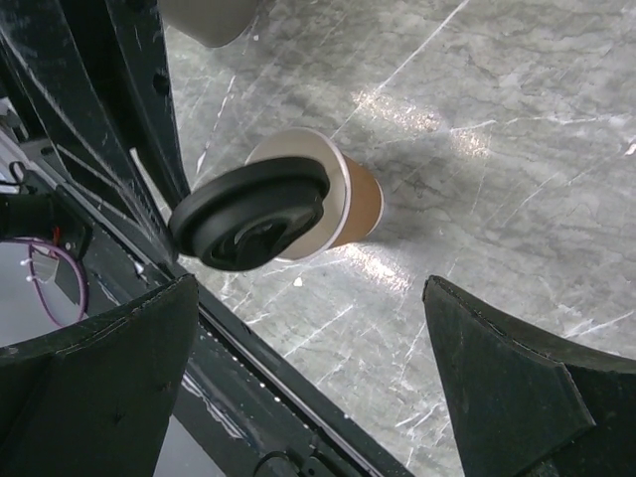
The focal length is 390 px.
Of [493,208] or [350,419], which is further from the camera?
[350,419]

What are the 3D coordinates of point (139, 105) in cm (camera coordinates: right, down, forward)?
(-8.2, -5.8, 17.1)

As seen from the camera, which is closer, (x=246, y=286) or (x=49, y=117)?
(x=49, y=117)

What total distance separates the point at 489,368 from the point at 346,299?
0.249 metres

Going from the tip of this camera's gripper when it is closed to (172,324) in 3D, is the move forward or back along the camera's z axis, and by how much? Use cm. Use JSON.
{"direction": "back", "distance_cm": 2.6}

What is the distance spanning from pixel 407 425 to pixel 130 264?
14.86 inches

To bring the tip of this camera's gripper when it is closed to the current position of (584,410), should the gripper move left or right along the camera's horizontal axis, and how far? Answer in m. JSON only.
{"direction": "right", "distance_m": 0.044}

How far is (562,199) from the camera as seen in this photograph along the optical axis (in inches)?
10.10

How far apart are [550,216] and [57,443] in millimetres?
280

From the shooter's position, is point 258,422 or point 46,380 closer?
point 46,380

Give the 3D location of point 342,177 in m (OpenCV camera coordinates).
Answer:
(0.010, -0.035, 0.235)

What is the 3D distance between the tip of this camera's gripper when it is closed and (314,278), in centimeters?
20.6

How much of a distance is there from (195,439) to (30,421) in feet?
1.376

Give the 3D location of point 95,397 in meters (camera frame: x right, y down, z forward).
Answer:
(-0.050, 0.035, 0.084)

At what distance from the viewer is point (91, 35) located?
16.2 centimetres

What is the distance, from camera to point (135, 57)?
16.4 centimetres

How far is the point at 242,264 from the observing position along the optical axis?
0.209 meters

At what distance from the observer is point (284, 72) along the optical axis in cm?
37.0

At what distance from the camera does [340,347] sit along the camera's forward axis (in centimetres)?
34.1

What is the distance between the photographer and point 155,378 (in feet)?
0.366

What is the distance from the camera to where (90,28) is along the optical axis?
0.160m

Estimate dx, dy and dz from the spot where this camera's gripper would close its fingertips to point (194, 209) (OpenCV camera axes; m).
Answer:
(-0.054, -0.031, 0.027)

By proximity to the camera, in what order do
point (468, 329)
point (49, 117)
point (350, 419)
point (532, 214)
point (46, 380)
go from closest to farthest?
point (46, 380)
point (468, 329)
point (49, 117)
point (532, 214)
point (350, 419)

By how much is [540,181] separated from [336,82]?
7.27 inches

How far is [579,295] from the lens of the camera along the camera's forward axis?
25.2 cm

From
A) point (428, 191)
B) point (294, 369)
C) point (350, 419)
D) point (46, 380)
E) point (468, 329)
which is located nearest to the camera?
point (46, 380)

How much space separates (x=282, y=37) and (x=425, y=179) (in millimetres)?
200
